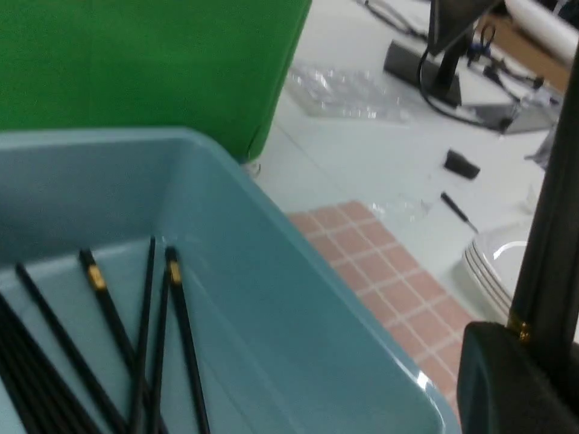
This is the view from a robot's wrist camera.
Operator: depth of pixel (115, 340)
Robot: ~38.6 centimetres.
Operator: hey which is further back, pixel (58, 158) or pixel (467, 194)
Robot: Pixel (467, 194).
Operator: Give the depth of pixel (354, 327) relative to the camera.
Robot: ~37.1 centimetres.
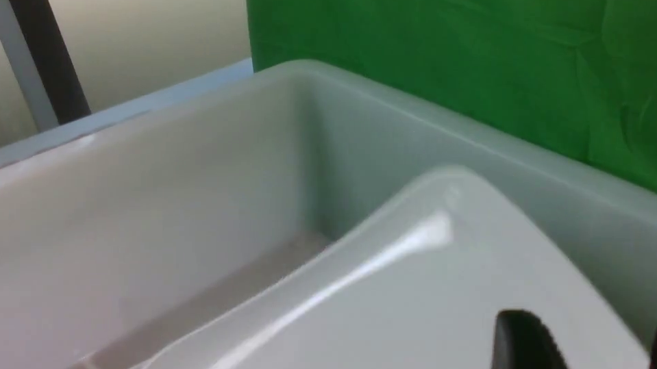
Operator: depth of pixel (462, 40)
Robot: ~37.3 centimetres.
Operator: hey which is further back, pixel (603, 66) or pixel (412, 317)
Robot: Pixel (412, 317).
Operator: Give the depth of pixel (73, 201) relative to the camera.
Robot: ~40.6 centimetres.
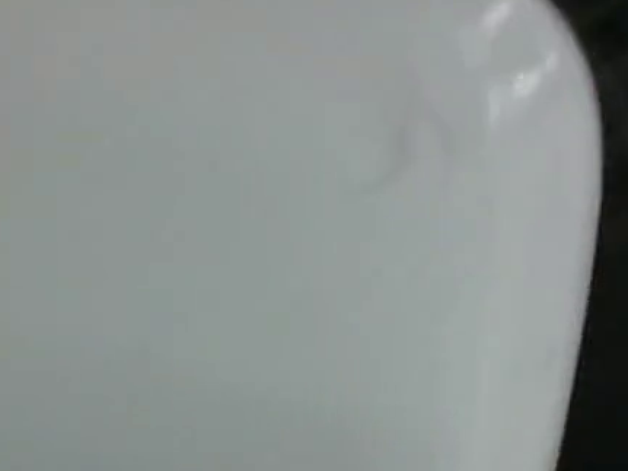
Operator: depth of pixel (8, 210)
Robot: ~23.6 centimetres.
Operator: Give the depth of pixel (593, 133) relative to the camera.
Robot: ~20.7 centimetres.
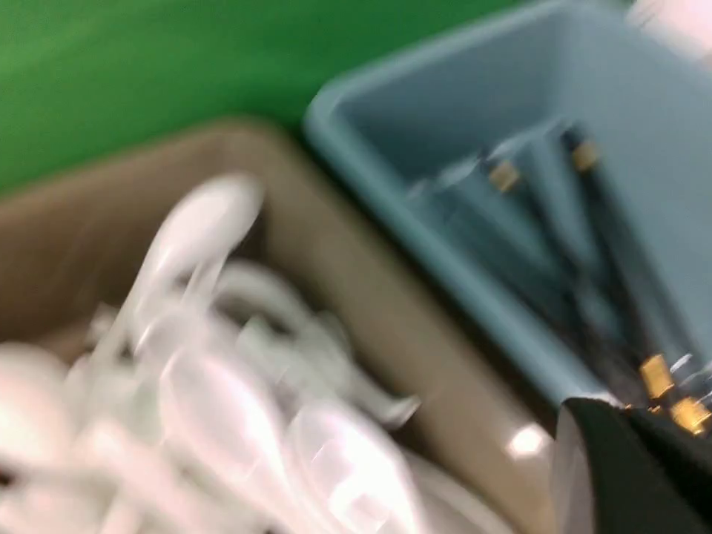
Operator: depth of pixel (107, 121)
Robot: ~31.1 centimetres.
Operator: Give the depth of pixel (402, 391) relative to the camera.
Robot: ~32.0 centimetres.
